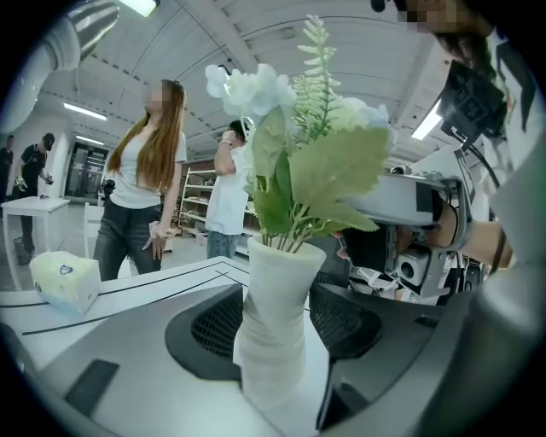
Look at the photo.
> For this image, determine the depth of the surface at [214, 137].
282.3 cm
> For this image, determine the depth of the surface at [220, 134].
274.7 cm
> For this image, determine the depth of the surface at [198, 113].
201.7 cm
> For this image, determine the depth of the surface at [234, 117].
216.4 cm
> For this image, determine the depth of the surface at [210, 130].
262.3 cm
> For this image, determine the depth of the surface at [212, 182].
329.4 cm
